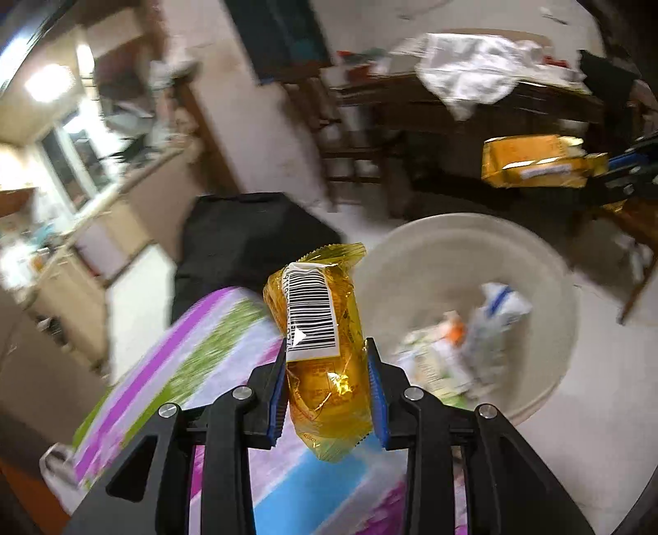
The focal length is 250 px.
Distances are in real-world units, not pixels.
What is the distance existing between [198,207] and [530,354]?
1494 mm

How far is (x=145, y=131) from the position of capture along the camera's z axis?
141.0 centimetres

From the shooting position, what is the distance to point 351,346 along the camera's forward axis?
99mm

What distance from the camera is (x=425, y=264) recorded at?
315mm

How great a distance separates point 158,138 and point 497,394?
7.861 ft

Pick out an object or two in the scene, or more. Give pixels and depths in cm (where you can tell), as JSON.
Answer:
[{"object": "carton", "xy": [535, 163]}, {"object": "crumpled golden plastic wrapper", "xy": [319, 329], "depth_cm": 9.8}, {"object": "white bin", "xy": [411, 255], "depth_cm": 30.0}]

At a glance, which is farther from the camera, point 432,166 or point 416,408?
point 432,166

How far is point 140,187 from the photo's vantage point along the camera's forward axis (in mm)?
1059

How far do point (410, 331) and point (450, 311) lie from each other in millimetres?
77

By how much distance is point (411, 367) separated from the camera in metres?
0.313

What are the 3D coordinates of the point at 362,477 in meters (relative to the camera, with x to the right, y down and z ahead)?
(0.030, 0.171, 0.169)

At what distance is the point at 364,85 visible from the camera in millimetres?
552

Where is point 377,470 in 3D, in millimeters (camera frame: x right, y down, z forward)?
(43, 164, 169)

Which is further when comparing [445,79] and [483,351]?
[445,79]

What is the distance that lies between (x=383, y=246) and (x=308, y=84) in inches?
53.18

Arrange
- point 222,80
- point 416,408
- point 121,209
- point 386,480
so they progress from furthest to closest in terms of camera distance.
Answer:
point 121,209 → point 222,80 → point 386,480 → point 416,408

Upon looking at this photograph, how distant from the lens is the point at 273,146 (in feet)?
4.271

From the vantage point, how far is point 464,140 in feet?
2.865
